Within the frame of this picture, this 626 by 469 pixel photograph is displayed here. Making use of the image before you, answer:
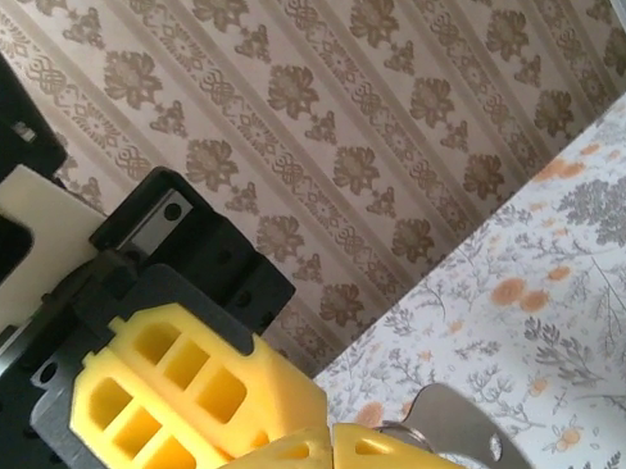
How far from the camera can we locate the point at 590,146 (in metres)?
0.634

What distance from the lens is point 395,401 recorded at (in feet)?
1.709

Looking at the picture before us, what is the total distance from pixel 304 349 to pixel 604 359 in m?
0.432

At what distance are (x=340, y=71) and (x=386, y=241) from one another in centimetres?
24.3

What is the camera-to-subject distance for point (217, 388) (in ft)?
0.389

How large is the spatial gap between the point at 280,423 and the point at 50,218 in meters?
0.090

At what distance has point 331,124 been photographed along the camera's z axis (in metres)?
0.675

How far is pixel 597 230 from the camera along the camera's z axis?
0.510 m

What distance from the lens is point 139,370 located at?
0.401 ft

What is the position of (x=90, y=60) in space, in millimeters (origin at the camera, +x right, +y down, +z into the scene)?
(-260, -203, 599)

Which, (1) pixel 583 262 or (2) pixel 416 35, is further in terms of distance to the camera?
(2) pixel 416 35

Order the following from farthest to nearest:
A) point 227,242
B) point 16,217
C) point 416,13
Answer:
point 416,13
point 227,242
point 16,217

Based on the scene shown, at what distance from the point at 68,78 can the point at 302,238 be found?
34.5 centimetres

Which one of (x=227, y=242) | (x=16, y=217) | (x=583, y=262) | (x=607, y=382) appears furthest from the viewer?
(x=583, y=262)

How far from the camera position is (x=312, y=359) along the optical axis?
2.438 feet

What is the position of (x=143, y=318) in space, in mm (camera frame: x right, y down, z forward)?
(-44, 22, 130)

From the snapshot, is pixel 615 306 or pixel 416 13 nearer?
pixel 615 306

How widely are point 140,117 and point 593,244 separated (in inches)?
20.97

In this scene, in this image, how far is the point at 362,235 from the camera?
71.8cm

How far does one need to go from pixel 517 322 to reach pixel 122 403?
0.443 metres

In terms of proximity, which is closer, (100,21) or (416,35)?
(100,21)

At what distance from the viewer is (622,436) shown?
0.333 m

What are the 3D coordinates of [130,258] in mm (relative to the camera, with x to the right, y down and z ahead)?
(-58, 8, 159)
